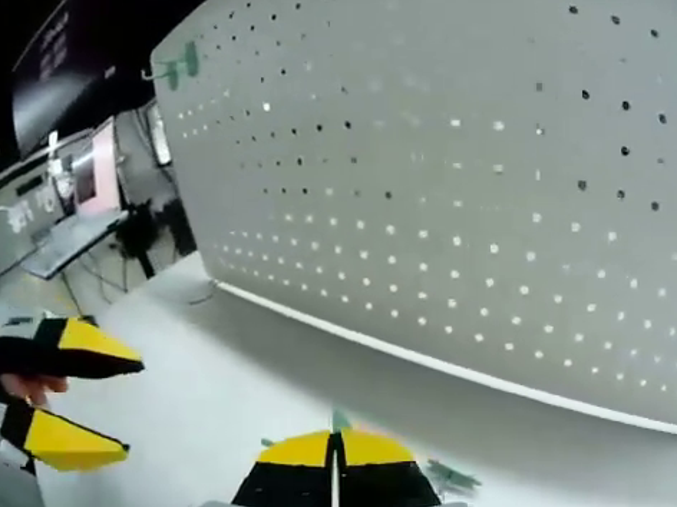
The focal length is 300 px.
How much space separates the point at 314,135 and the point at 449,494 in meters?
0.276

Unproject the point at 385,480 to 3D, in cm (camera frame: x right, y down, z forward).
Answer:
(1.3, 5.9, 6.3)

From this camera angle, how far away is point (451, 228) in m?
0.191

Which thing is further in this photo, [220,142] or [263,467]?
[220,142]

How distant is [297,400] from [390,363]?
9.2 centimetres

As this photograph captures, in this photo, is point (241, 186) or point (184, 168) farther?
point (184, 168)

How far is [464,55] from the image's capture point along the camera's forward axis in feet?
0.441

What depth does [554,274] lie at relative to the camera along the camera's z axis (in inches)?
6.17

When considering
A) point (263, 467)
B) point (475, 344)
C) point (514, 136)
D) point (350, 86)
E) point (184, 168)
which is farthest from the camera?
point (184, 168)

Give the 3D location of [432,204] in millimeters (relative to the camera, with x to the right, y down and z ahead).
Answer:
(61, -33, 192)

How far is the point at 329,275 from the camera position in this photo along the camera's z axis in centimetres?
28.1

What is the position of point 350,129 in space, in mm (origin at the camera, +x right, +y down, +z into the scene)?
(9, -88, 201)

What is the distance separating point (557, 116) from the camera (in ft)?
0.393

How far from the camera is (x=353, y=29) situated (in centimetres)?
16.1

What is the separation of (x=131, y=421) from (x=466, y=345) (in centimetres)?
32.8

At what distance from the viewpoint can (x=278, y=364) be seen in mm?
282

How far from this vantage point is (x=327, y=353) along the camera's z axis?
11.36 inches

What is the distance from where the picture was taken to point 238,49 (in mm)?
216

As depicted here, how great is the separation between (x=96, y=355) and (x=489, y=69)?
0.246m

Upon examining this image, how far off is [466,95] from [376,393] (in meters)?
0.232

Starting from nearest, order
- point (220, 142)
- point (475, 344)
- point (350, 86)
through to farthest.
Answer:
point (350, 86) → point (475, 344) → point (220, 142)

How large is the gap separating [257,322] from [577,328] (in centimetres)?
32.6

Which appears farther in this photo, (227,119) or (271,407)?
(227,119)
